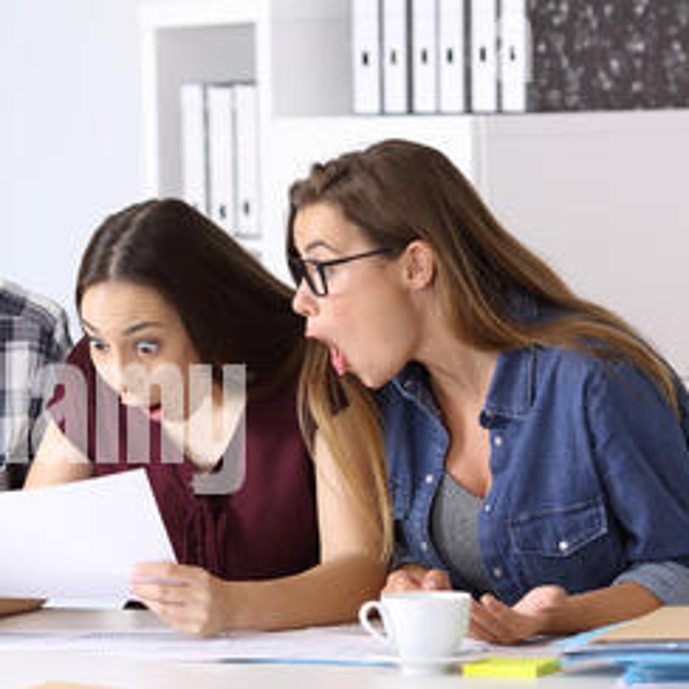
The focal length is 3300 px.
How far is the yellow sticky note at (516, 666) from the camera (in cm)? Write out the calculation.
Opposite edges: (460, 667), (560, 667)
True size ~ 9.3 cm
Apparent size = 560 - 460 = 100 px
Depth = focal length * true size / apparent size = 3300 * 9.3 / 100 = 306.9 cm
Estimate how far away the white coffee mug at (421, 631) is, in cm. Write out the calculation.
Opposite edges: (358, 621), (469, 621)
True size ~ 10.5 cm
Apparent size = 469 - 358 = 111 px
Depth = focal length * true size / apparent size = 3300 * 10.5 / 111 = 312.2 cm
